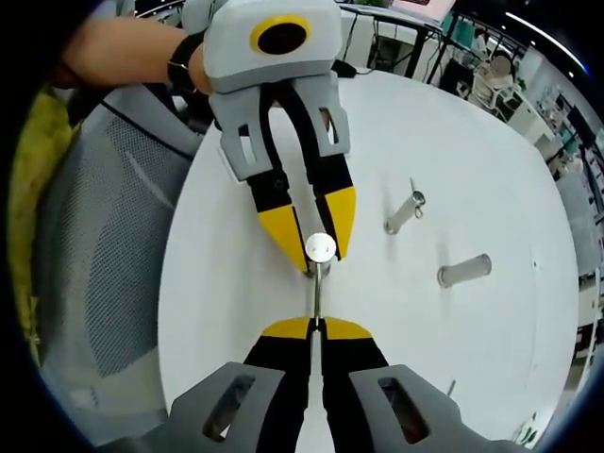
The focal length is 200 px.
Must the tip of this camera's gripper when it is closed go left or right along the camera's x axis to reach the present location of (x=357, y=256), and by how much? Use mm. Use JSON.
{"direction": "right", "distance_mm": 39}

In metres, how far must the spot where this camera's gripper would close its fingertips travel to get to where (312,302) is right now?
0.04

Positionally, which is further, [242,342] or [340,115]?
[242,342]

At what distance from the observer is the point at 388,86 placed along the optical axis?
319 mm

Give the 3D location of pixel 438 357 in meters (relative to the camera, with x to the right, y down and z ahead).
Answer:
(0.132, 0.133, 0.146)

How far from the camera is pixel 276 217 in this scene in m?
0.12

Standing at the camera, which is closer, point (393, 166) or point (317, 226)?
point (317, 226)

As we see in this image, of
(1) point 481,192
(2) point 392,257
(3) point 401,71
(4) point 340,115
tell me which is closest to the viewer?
(4) point 340,115

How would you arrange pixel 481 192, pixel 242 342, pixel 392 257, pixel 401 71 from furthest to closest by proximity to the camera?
pixel 401 71 → pixel 481 192 → pixel 392 257 → pixel 242 342

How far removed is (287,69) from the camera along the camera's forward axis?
0.08 m

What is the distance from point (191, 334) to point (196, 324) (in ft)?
0.05

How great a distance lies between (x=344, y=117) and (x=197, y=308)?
20.1 cm

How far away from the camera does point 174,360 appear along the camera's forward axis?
134 mm

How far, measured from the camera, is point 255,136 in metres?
0.10

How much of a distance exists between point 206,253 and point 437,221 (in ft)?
0.84

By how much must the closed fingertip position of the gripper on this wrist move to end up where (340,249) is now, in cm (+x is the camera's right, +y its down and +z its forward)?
(1.5, -4.9, 0.4)

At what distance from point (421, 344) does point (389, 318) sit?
49 millimetres

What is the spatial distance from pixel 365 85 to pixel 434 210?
286 mm

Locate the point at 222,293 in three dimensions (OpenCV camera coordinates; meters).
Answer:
(-0.083, 0.060, 0.167)

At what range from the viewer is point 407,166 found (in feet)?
0.76

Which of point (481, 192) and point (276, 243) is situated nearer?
point (276, 243)

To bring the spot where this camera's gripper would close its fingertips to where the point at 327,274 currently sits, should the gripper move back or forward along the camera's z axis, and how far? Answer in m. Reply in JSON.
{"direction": "forward", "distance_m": 0.052}

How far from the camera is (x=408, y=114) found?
0.28 m

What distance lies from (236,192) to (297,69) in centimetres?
15.3

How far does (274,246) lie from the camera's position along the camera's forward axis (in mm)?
186

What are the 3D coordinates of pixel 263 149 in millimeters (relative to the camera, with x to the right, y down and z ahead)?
(-27, -46, 105)

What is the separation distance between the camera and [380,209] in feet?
0.67
